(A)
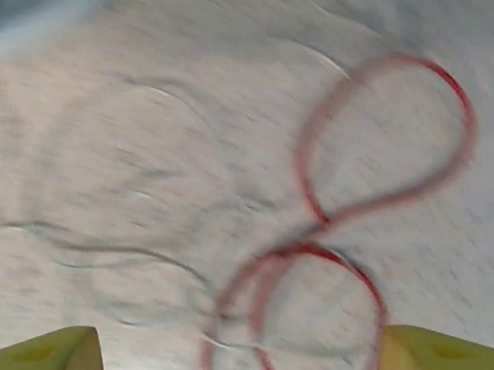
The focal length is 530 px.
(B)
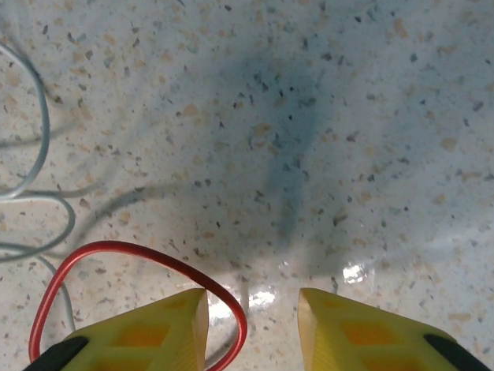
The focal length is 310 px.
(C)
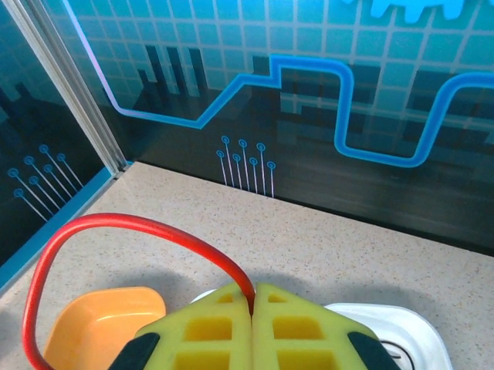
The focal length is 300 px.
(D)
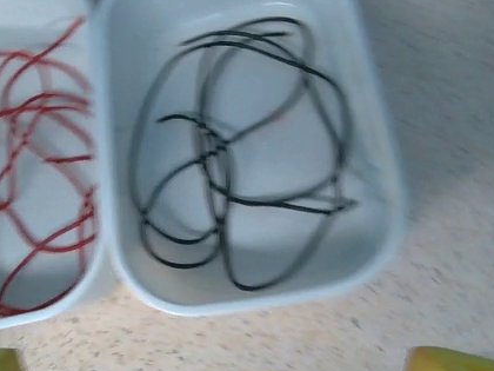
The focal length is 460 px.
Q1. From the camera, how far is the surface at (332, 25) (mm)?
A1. 324 mm.

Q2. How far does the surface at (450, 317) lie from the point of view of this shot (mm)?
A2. About 281 mm.

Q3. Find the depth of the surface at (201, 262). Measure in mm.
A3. 291 mm, roughly.

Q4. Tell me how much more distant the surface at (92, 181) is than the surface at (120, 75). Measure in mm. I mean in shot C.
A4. My estimate is 175 mm.

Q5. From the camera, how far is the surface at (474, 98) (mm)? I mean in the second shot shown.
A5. 87 mm from the camera.

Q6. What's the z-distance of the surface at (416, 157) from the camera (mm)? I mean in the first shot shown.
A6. Looks like 252 mm.

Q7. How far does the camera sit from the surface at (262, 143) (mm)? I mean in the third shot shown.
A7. Around 542 mm.

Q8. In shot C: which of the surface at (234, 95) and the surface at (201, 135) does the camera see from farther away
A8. The surface at (201, 135).

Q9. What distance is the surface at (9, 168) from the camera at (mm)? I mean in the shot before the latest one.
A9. 566 mm, roughly.

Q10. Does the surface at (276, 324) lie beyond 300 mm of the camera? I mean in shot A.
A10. nope

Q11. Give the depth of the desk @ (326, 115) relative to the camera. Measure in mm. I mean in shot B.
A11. The desk @ (326, 115) sits about 90 mm away.

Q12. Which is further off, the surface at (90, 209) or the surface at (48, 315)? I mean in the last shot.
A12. The farther one is the surface at (90, 209).

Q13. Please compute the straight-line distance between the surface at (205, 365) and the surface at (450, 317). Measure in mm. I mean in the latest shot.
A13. Roughly 153 mm.

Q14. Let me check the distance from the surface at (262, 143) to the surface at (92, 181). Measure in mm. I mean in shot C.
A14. ~464 mm

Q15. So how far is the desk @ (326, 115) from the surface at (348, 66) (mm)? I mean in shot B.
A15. Best guess: 15 mm.

